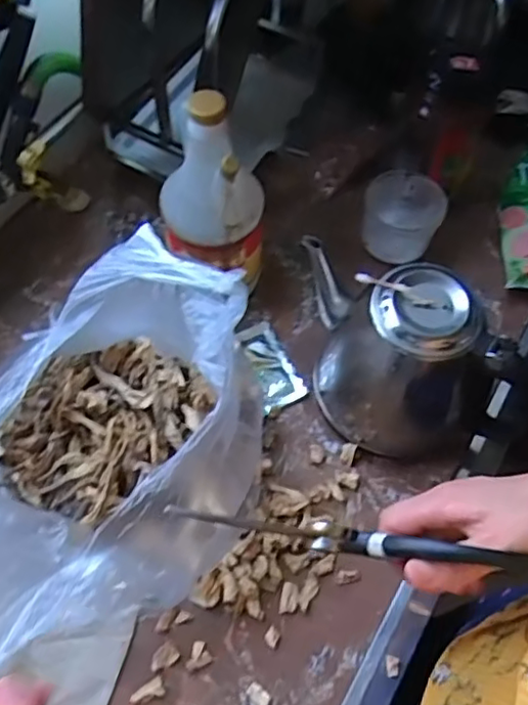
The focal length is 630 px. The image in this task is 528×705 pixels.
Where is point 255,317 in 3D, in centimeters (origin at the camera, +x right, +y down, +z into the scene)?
(-0.9, -3.5, 62.8)

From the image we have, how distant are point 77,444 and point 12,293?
0.20 metres

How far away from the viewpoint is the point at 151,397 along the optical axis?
20.45 inches

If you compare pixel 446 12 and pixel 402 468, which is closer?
pixel 402 468

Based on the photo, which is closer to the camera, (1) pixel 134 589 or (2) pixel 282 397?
(1) pixel 134 589

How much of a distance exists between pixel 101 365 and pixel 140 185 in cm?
24.2

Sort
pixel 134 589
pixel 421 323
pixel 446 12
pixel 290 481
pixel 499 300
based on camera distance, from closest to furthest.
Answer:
pixel 134 589 → pixel 421 323 → pixel 290 481 → pixel 499 300 → pixel 446 12

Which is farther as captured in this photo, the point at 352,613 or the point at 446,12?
the point at 446,12

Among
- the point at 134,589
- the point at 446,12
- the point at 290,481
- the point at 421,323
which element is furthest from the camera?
the point at 446,12

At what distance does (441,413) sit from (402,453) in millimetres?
49

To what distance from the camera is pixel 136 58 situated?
0.56 meters

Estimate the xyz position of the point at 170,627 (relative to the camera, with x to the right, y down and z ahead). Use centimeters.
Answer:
(-7.2, 21.3, 48.3)

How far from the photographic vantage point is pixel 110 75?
0.58 meters

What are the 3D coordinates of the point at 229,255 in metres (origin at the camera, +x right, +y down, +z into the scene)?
(-0.030, -0.085, 0.555)

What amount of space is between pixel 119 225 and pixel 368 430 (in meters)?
0.35

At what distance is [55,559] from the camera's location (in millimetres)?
409

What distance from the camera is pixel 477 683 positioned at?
36.6cm

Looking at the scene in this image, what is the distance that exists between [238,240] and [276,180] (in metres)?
0.22

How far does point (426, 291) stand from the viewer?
475mm

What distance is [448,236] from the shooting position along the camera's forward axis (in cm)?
72.1

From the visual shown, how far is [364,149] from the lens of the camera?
683 millimetres

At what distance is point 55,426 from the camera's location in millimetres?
523

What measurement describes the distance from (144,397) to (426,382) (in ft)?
0.78
